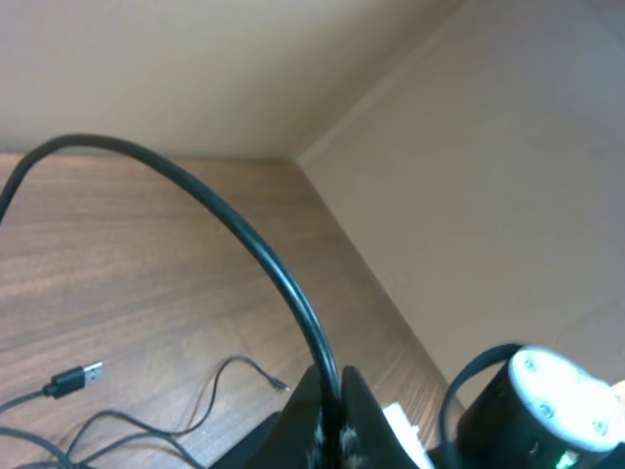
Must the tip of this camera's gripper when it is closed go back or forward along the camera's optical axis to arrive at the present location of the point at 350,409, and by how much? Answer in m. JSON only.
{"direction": "back", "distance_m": 0.024}

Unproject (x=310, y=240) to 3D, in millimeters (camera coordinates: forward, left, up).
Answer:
(880, 2, -12)

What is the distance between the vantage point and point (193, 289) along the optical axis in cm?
58.2

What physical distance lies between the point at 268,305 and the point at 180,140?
0.307 metres

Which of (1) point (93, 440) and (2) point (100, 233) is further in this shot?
(2) point (100, 233)

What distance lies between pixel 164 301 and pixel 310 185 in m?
0.565

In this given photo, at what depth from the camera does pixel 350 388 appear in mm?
78

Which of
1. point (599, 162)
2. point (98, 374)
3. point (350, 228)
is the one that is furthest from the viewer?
point (350, 228)

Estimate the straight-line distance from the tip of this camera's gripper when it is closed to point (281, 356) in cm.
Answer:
55.0

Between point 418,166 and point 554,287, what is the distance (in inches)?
14.44

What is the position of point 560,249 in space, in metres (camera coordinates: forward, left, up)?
(0.782, -0.479, -0.029)

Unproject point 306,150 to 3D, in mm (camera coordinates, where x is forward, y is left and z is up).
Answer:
(1024, 12, 202)

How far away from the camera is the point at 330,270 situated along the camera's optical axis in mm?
863

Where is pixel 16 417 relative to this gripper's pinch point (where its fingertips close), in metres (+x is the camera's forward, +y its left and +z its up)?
(0.270, 0.252, -0.119)

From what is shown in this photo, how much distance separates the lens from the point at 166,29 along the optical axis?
1.634 ft

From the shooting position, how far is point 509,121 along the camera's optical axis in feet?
2.628

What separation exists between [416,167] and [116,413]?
0.719 meters

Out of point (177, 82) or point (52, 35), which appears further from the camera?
point (177, 82)

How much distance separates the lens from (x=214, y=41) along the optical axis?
22.00 inches

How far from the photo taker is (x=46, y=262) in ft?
1.519

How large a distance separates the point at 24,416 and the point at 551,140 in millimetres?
868

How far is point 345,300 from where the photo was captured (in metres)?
0.835

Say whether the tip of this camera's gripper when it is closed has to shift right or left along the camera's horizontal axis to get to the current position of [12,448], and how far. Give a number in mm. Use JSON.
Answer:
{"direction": "left", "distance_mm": 246}

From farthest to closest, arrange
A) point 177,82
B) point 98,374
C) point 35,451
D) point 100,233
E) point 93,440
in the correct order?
point 177,82 > point 100,233 > point 98,374 > point 93,440 > point 35,451

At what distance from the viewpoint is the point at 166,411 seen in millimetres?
456

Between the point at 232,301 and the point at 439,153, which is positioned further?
the point at 439,153

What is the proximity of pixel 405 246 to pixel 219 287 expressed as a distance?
0.475 metres
